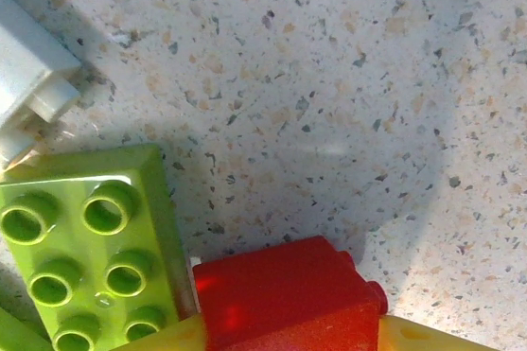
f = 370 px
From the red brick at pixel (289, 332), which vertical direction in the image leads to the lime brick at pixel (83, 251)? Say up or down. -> up
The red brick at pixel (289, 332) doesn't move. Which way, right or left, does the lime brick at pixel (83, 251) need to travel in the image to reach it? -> right
